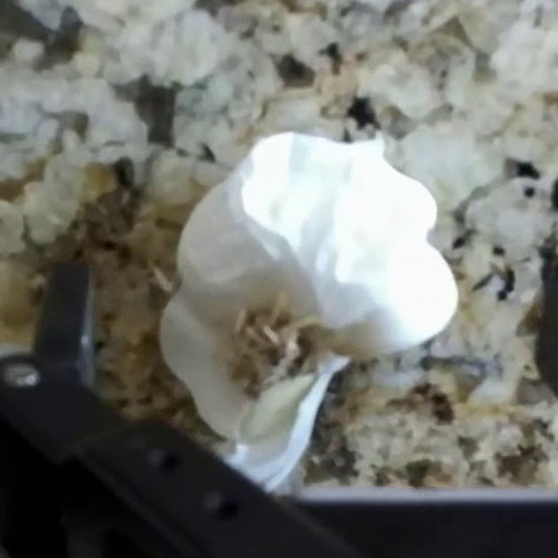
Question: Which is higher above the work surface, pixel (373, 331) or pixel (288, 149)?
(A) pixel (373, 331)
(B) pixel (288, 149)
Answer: (A) pixel (373, 331)

